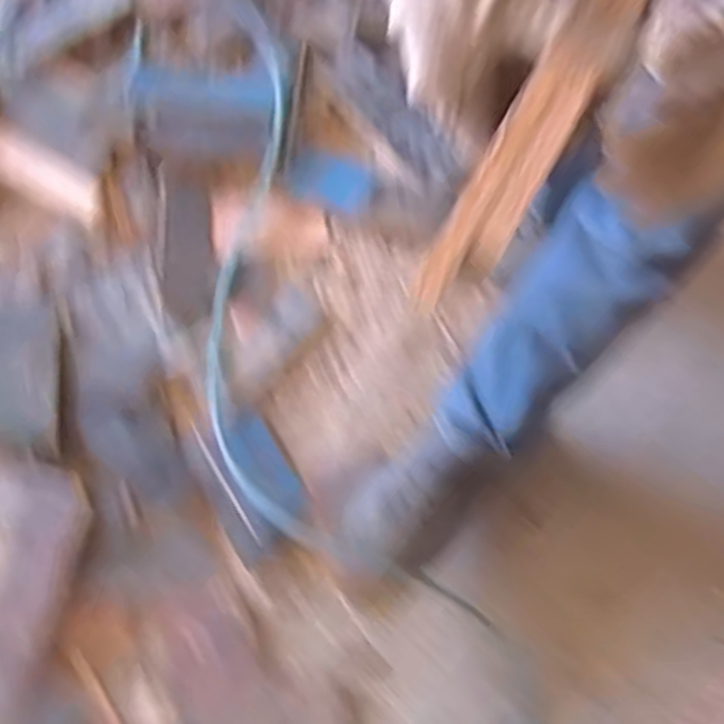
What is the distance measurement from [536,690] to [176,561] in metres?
0.453

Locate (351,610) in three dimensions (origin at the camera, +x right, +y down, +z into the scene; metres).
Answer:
(-0.012, 0.296, 0.983)

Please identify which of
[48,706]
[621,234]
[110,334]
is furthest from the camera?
[110,334]

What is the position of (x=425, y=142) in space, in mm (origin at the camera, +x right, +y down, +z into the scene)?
(84, -291, 1160)

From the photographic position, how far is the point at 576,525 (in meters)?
1.017

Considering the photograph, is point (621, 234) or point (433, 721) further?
point (433, 721)

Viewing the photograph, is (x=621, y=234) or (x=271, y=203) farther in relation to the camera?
(x=271, y=203)

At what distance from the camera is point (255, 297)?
42.61 inches

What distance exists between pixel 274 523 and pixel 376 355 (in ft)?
0.818

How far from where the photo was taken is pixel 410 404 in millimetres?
1065

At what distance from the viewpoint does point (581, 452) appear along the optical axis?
3.399 feet

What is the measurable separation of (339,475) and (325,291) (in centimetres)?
24.1

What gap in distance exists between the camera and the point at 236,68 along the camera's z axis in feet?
3.953

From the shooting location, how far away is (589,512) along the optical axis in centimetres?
101.9

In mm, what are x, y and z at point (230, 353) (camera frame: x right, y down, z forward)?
(-164, -10, 1052)

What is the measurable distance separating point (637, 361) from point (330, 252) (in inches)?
16.30

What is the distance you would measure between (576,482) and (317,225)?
0.474 meters

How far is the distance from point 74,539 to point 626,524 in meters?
0.662

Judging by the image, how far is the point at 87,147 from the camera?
1.150 m

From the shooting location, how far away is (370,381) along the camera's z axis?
3.517 ft

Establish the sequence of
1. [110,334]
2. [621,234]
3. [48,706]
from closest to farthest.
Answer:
[621,234] → [48,706] → [110,334]

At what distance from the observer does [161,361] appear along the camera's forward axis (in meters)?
1.066

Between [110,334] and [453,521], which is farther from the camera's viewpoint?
[110,334]
